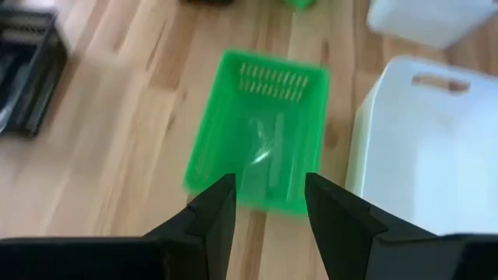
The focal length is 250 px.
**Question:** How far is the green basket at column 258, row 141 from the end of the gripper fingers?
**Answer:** 19.0 centimeters from the fingertips.

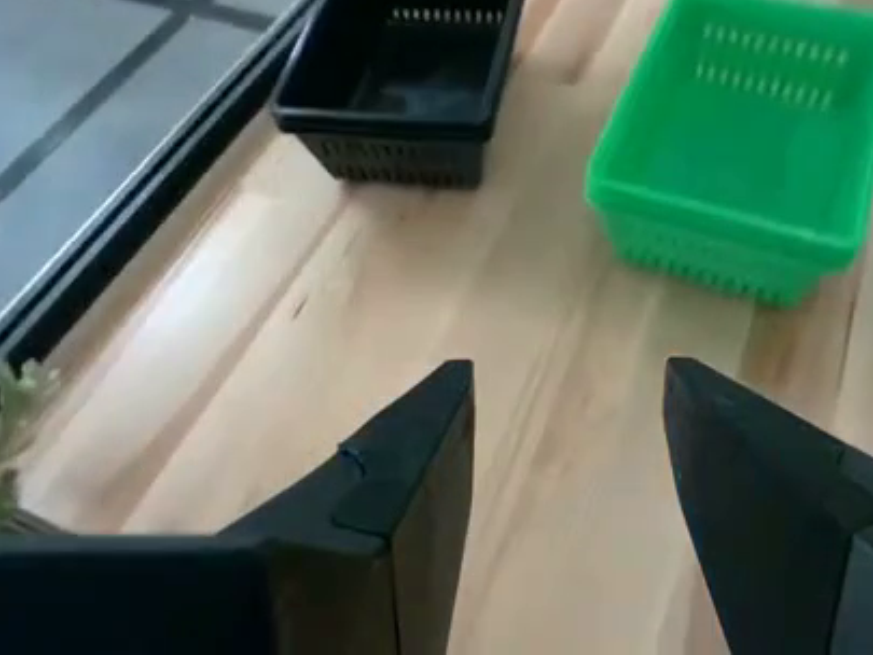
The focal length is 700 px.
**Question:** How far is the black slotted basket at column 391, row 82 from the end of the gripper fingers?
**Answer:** 36.4 centimeters from the fingertips.

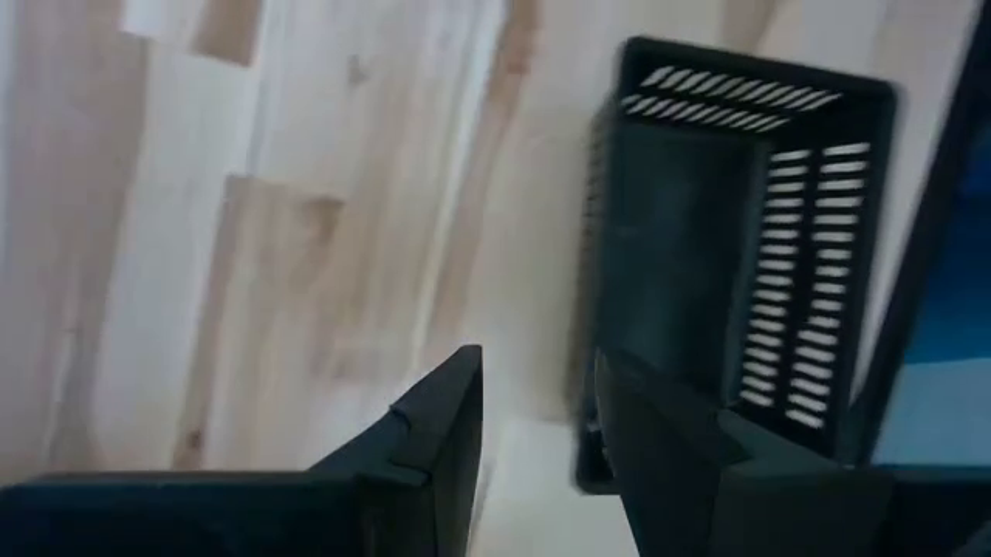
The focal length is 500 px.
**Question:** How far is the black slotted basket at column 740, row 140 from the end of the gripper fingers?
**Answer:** 17.5 centimeters from the fingertips.

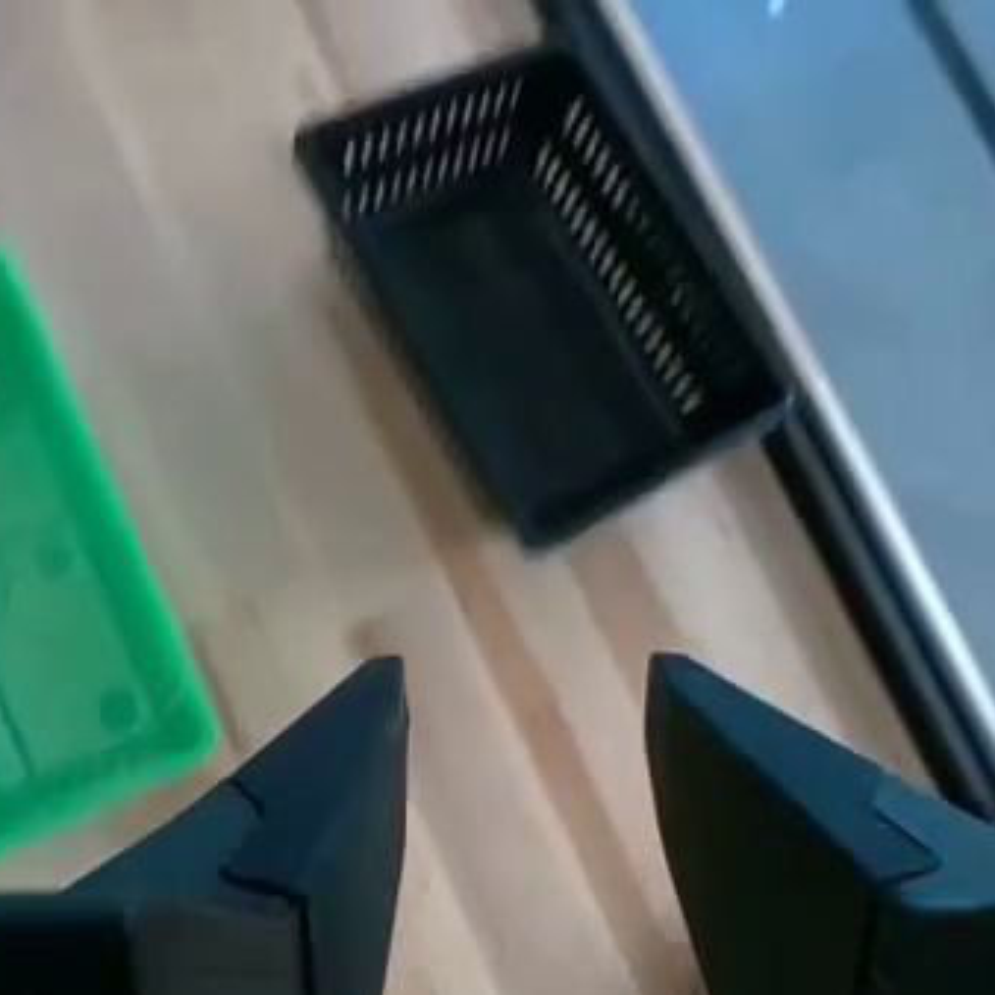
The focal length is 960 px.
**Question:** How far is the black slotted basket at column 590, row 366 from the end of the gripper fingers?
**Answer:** 27.9 centimeters from the fingertips.

